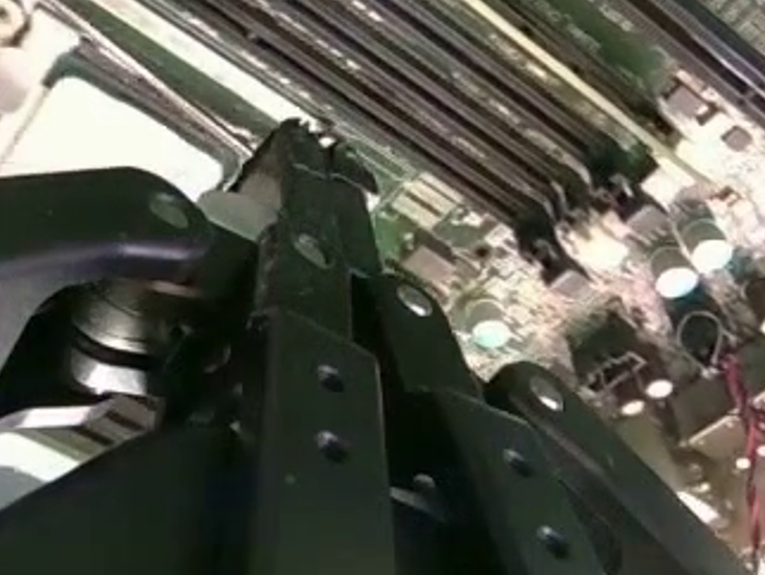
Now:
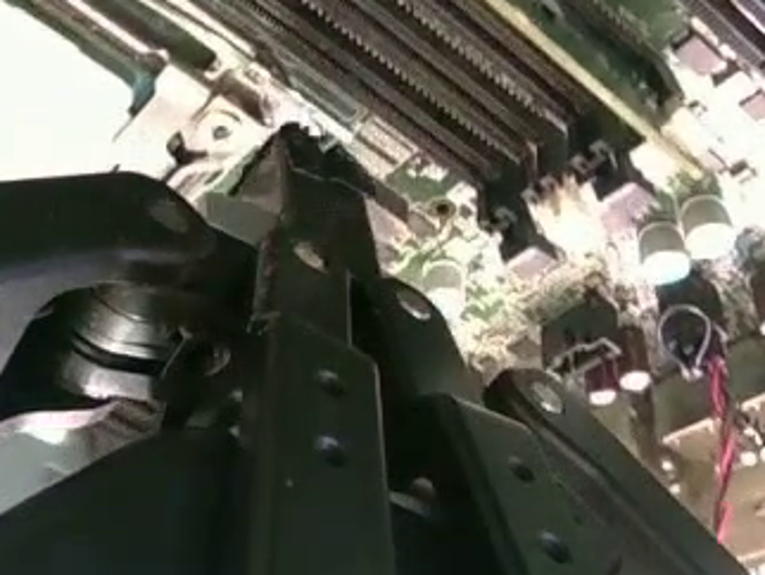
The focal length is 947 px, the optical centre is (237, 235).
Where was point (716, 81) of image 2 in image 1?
[701, 122]
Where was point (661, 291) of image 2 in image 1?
[675, 303]
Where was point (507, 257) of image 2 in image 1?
[549, 281]
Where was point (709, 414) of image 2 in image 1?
[726, 412]
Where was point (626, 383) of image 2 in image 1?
[651, 392]
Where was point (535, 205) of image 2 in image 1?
[567, 234]
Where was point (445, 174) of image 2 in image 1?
[484, 219]
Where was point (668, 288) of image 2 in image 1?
[681, 300]
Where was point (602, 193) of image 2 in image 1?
[624, 216]
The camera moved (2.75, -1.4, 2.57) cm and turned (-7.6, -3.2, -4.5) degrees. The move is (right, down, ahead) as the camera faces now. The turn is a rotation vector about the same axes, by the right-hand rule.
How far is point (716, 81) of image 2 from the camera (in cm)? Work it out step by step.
Match in image 1: (701, 122)
Lens distortion: small
With the camera's turn undone = (701, 122) rotated by (7.6, 3.2, 4.5) degrees = (793, 28)
Parallax in x = 793 - 716 = 77 px
Pixels from centre = 793 - 237 = 556 px
Depth = (focal length * move right - pixels from centre * move ahead) / parallax = (947 * 2.75 - 556 * 2.57) / 77 = (2604.25 - 1428.92) / 77 = 1175.33 / 77 = 15.3 cm
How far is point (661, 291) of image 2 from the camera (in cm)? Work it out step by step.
Match in image 1: (675, 303)
Lens distortion: small
With the camera's turn undone = (675, 303) rotated by (7.6, 3.2, 4.5) degrees = (737, 215)
Parallax in x = 737 - 661 = 76 px
Pixels from centre = 737 - 237 = 500 px
Depth = (focal length * move right - pixels from centre * move ahead) / parallax = (947 * 2.75 - 500 * 2.57) / 76 = (2604.25 - 1285) / 76 = 1319.25 / 76 = 17.4 cm
